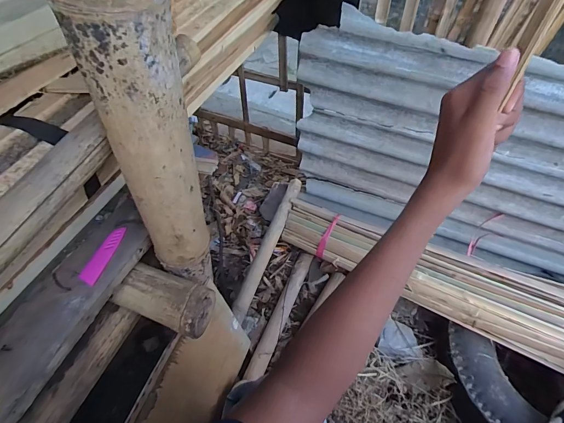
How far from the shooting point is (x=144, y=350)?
0.912 meters

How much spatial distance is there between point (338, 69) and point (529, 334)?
0.823 meters

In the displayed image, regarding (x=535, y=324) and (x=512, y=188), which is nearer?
(x=535, y=324)

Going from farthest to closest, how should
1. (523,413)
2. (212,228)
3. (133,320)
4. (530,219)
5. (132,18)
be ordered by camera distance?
(212,228), (530,219), (523,413), (133,320), (132,18)

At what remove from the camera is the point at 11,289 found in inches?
17.78

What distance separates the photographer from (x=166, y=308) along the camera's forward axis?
1.608 feet

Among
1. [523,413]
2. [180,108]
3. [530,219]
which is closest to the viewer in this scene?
[180,108]

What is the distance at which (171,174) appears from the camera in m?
0.377

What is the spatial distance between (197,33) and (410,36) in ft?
1.718

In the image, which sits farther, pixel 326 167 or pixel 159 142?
pixel 326 167

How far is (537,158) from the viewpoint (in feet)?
2.754

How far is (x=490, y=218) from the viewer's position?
0.987m

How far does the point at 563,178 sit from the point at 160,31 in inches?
38.95

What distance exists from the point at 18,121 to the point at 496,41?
3.542 ft

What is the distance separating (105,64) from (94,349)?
43.6 cm

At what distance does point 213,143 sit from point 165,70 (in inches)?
48.38

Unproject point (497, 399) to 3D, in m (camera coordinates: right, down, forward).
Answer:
(0.492, 0.428, 0.763)

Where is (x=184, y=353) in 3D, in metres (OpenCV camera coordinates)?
(-0.172, 0.252, 0.593)

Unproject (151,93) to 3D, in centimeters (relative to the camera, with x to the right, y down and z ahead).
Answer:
(-11.6, -10.5, 29.8)

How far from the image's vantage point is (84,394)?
1.638ft

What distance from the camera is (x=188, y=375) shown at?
0.621 m

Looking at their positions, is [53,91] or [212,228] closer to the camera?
[53,91]

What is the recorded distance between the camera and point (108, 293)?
1.569ft
